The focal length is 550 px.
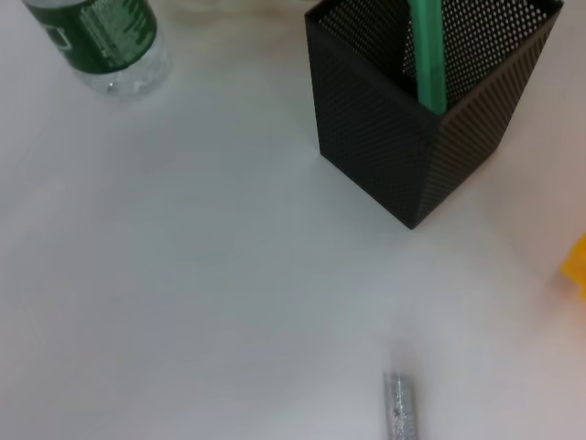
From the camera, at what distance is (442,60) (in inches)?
10.48

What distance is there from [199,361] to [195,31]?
21.3 centimetres

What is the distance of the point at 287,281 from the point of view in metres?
0.292

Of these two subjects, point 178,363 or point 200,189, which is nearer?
point 178,363

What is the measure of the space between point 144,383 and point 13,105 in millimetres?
201

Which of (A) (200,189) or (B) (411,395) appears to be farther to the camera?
(A) (200,189)

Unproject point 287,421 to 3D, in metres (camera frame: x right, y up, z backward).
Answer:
(-0.005, -0.095, -0.265)

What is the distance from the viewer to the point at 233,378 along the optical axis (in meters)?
0.276

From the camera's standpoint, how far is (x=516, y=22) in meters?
0.234

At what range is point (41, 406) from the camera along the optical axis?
279 mm

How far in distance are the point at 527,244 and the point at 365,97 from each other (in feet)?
0.414

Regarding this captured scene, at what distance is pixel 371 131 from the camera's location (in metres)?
0.247

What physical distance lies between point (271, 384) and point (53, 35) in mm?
214

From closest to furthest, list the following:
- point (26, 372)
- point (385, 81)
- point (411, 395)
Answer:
point (385, 81)
point (411, 395)
point (26, 372)

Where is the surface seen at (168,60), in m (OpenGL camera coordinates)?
(-0.082, 0.100, -0.350)

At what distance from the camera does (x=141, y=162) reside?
1.080ft

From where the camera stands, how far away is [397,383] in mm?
263

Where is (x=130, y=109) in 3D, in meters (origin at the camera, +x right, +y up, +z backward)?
(-0.104, 0.069, -0.345)

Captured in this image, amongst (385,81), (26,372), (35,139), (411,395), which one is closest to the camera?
(385,81)

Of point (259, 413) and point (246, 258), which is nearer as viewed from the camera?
point (259, 413)

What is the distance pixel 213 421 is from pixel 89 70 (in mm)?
204

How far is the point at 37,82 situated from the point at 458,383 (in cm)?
30.9

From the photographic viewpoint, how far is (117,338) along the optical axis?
0.948ft
